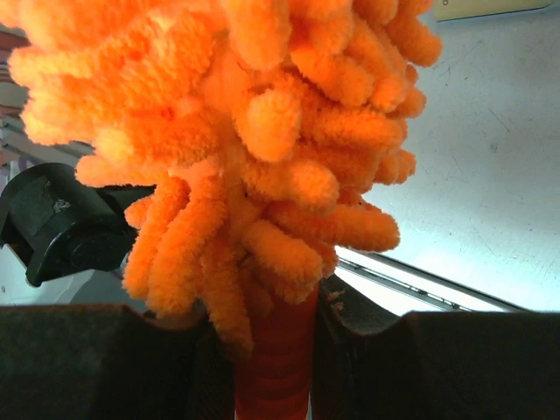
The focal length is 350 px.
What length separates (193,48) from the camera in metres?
0.061

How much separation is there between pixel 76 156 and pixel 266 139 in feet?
1.492

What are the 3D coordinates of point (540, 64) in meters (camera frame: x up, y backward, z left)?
(0.096, -0.222, -0.169)

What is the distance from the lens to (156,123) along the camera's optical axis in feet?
0.213

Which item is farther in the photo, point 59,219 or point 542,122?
point 59,219

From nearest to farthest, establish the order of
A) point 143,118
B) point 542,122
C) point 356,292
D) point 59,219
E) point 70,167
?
point 143,118
point 356,292
point 542,122
point 59,219
point 70,167

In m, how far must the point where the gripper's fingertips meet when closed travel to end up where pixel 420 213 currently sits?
0.163

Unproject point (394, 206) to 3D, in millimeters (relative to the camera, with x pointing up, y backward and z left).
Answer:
(6, -275, -92)

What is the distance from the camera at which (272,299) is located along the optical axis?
0.087 meters

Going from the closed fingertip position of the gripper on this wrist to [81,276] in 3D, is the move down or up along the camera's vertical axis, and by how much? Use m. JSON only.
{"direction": "down", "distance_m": 0.038}

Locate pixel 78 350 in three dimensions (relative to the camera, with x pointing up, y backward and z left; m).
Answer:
(-0.012, -0.031, 0.018)

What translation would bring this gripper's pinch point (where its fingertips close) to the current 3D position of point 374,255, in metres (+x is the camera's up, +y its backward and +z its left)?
(-0.018, -0.140, -0.082)

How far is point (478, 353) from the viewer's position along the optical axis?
1.24 inches

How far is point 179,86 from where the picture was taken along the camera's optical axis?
0.208 ft

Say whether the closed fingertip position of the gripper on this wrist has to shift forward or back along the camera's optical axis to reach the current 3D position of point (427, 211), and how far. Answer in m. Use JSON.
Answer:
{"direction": "forward", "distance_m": 0.116}

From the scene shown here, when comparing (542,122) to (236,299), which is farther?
(542,122)

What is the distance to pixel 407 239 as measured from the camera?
0.901 ft

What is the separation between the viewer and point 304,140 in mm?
79

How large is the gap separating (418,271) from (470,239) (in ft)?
0.149

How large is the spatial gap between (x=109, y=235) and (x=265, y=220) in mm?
237

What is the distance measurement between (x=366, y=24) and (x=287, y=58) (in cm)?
2.1

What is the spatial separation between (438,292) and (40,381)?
11.23 inches

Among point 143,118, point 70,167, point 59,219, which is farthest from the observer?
point 70,167

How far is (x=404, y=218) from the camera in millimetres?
273

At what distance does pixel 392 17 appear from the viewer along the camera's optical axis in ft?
0.264

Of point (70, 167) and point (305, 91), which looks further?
point (70, 167)

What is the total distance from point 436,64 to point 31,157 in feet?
1.713
